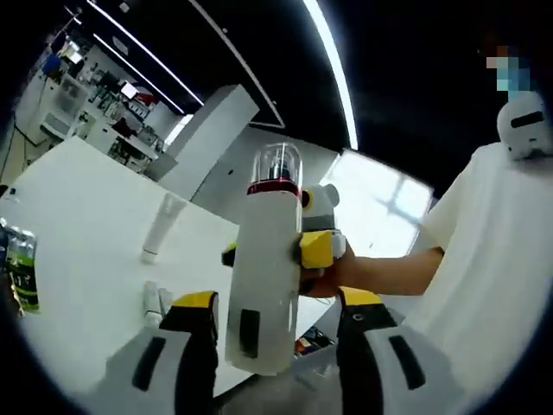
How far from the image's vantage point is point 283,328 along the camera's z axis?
0.086 m

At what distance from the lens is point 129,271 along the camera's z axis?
266 mm

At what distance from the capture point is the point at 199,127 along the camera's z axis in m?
2.411

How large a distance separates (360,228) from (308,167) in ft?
4.425

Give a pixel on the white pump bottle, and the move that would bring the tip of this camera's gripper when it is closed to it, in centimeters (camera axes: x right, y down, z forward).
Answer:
(266, 268), offset (-0.5, -1.6, -2.3)

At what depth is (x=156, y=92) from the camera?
3737mm

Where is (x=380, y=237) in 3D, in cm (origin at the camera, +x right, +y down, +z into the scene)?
(141.8, 41.4, 226.3)

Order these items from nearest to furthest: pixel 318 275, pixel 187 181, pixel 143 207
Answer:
pixel 318 275 → pixel 143 207 → pixel 187 181

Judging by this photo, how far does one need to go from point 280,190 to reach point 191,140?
2.856 meters

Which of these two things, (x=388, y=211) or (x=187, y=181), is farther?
(x=187, y=181)

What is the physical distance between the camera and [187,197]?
2.838 meters

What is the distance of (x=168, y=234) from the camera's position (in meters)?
0.566

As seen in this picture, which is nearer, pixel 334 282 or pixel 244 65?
pixel 334 282

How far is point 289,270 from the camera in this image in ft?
0.340

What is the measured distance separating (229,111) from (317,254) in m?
3.169

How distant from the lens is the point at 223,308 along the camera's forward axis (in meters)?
0.406

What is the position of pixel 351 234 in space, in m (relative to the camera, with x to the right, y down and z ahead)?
(1.015, 0.382, 2.433)

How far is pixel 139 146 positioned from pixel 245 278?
2674 millimetres
